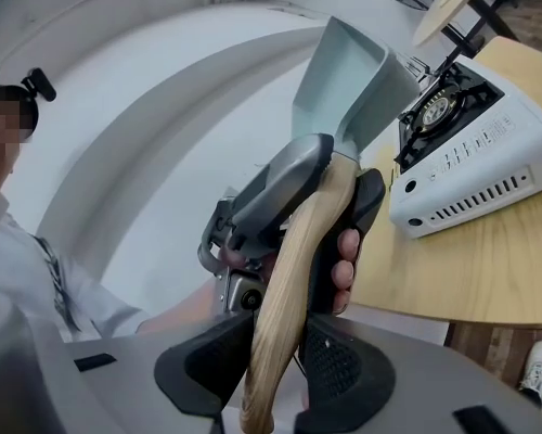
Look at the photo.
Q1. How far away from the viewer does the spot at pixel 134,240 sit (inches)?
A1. 14.1 inches

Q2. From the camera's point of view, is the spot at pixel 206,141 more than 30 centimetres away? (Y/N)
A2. Y

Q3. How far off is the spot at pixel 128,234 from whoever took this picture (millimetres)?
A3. 359 millimetres

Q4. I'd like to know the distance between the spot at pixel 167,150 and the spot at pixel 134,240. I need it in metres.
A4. 0.294 metres

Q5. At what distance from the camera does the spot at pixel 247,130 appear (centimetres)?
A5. 53.7 centimetres

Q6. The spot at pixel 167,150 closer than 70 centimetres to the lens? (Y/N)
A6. Y

